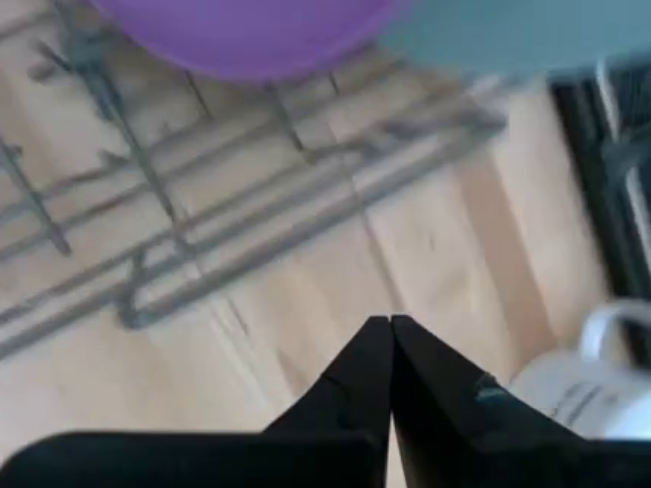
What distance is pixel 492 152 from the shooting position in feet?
0.957

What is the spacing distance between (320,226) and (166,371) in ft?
0.366

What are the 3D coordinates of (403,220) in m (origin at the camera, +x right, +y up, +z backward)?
(0.045, 0.014, -0.282)

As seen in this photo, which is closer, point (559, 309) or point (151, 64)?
point (151, 64)

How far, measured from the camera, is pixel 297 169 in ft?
0.867

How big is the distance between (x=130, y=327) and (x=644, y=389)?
0.920 ft

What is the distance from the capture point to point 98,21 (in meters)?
0.232

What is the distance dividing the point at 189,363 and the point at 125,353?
32mm

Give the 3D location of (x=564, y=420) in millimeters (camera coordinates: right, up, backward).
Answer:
(136, -101, -269)

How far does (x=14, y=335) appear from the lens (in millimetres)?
236

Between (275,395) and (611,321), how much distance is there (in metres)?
0.231

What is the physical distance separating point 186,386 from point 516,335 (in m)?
0.204

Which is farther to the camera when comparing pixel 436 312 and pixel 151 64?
pixel 436 312

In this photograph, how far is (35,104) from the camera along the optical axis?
23.0cm

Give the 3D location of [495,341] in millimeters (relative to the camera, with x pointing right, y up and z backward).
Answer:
(108, -62, -305)

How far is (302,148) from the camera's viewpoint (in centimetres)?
26.4

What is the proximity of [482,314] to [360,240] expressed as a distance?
0.094 m

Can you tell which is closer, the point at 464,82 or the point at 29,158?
the point at 29,158

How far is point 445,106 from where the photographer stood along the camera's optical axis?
0.919 feet

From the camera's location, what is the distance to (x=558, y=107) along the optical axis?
30.0cm

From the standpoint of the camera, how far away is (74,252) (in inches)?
9.43

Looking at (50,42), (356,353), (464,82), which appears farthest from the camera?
(464,82)

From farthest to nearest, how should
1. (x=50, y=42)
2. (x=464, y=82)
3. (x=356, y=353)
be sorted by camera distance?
(x=464, y=82)
(x=50, y=42)
(x=356, y=353)
